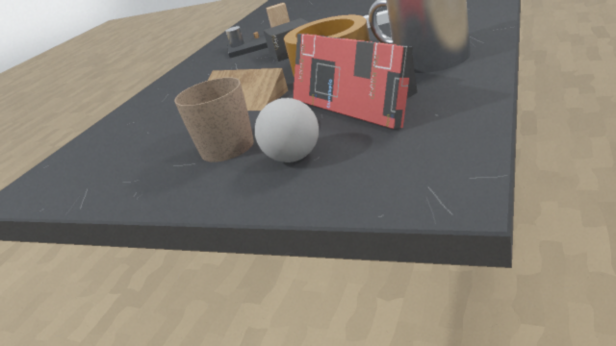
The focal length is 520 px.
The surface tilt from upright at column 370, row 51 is 21°.
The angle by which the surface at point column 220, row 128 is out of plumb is 5°.
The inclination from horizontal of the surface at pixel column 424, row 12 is 90°.
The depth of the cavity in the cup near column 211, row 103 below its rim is 5.7 centimetres.
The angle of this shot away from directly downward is 61°.
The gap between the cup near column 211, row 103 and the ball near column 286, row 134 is 2.9 centimetres.
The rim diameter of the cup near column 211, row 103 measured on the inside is 6.3 centimetres.
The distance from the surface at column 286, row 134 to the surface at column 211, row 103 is 8.4 centimetres.
